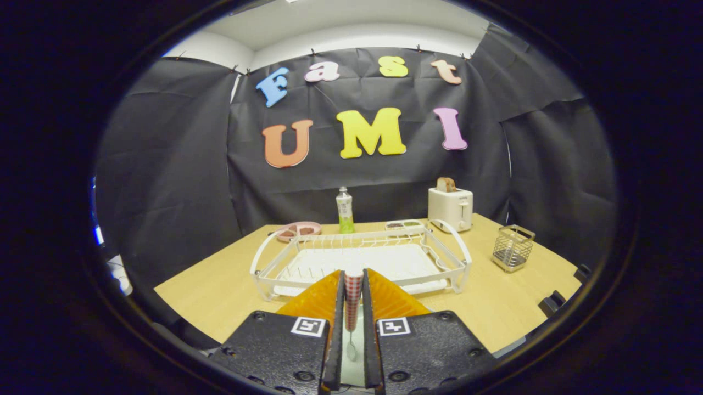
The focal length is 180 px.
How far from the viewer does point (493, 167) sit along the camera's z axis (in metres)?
0.83

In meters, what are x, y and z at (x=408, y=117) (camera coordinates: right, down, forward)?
(0.290, -0.543, 0.848)

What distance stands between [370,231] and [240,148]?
96.4 centimetres

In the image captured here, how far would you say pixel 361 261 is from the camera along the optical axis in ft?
1.57

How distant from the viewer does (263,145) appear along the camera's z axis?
907mm

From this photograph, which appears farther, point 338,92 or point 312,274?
point 338,92

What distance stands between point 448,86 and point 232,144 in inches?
58.09

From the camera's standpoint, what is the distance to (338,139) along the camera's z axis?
0.88 metres

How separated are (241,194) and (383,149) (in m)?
0.90

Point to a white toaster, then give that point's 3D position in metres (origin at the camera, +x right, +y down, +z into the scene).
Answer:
(450,207), at (0.345, 0.023, 0.585)

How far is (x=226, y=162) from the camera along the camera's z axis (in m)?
0.87

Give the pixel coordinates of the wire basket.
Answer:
(512, 247)

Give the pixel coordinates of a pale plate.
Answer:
(358, 374)

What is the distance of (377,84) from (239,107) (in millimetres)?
939

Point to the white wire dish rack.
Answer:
[263,274]

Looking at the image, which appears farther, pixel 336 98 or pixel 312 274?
pixel 336 98

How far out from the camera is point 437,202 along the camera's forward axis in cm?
69.3

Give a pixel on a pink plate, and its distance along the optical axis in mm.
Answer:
(299,230), 757 mm

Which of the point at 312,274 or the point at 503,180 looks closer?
the point at 312,274

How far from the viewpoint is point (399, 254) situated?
497 millimetres

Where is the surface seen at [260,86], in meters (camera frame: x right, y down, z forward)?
(-0.692, -0.951, 0.839)

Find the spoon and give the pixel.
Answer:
(352, 299)

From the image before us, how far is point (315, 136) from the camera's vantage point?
0.89 meters
